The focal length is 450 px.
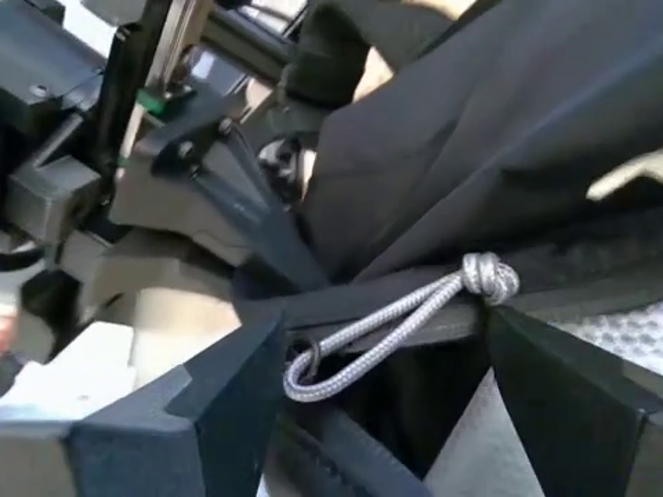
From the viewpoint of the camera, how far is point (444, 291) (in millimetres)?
117

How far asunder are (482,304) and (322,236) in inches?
3.04

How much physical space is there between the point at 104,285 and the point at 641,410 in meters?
0.154

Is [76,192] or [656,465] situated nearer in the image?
[656,465]

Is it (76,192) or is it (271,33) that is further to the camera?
(271,33)

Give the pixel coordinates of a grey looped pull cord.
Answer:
(390, 325)

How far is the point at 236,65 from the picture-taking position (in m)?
0.366

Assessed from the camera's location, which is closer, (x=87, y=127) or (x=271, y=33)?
(x=87, y=127)

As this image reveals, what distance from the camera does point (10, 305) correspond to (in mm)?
169

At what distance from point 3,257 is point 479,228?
0.516 ft

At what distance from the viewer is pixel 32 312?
0.563 feet

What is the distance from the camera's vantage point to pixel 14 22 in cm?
13.9

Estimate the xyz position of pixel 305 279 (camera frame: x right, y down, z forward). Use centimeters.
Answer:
(-0.9, 1.1, 15.6)

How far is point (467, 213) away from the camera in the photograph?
4.84 inches

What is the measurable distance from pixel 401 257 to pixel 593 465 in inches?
3.03

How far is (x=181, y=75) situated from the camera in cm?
14.2

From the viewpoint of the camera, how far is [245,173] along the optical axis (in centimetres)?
15.9

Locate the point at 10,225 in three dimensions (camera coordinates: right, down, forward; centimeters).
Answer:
(-10.1, -0.7, 14.3)
